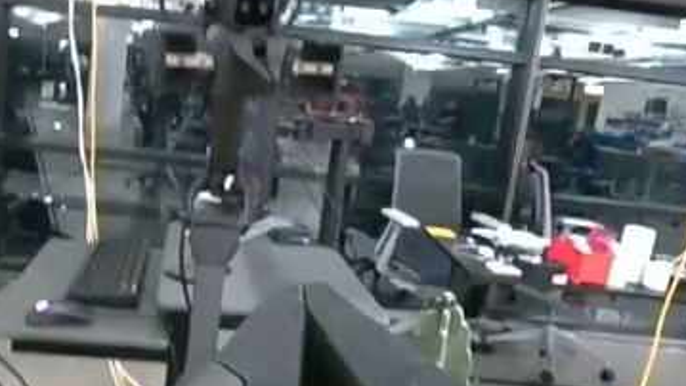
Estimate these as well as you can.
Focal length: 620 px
Prompt: please estimate depth for the surface at (16, 255)
Use metres. Reply in plain English.
Response: About 3.72 metres from the camera.

Prompt: please estimate depth for the surface at (623, 385)
Use metres. Reply in plain English.
Response: About 3.67 metres from the camera.

Prompt: please estimate depth for the surface at (683, 297)
Use metres. Reply in plain English.
Response: About 2.71 metres from the camera.

Prompt: please estimate depth for the surface at (2, 232)
Use metres. Reply in plain English.
Response: About 3.68 metres from the camera.

Prompt: please estimate depth for the surface at (214, 209)
Use metres. Reply in plain English.
Response: About 0.80 metres from the camera.

Prompt: please estimate depth for the surface at (514, 165)
Use metres. Reply in plain English.
Response: About 4.15 metres from the camera.

Prompt: The surface at (681, 331) — depth (metres)? Reply in plain English.
Response: About 4.39 metres from the camera.

